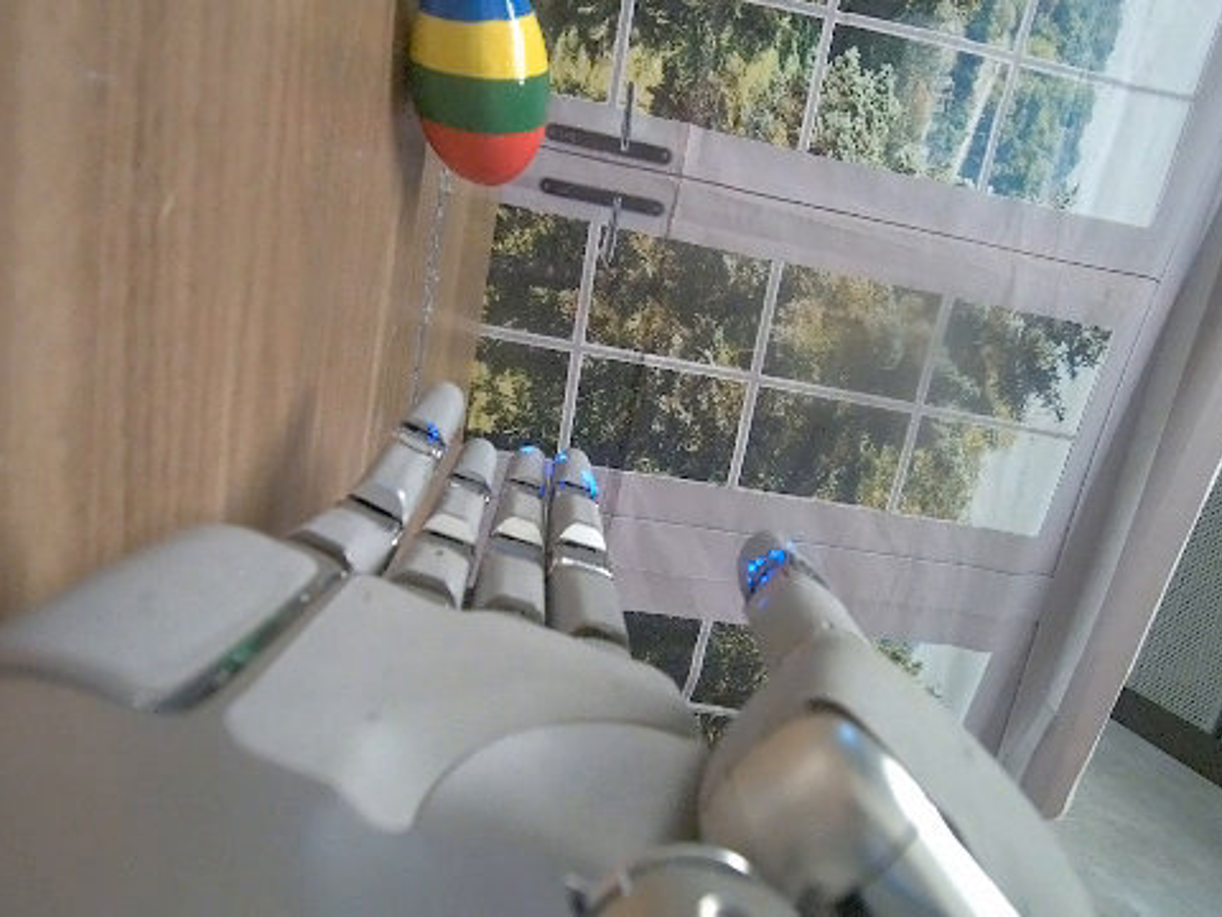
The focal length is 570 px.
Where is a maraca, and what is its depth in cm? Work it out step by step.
Location: (479, 92)
Edges: (413, 92), (548, 92)
Size in the image = 548 − 413 = 135 px
Physical size ≈ 5.3 cm
Distance from the camera = focal length × physical size / size in the image = 570 × 5.3 / 135 = 22.4 cm
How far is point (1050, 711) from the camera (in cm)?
74.0
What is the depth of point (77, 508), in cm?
10.0
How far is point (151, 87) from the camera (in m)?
0.099
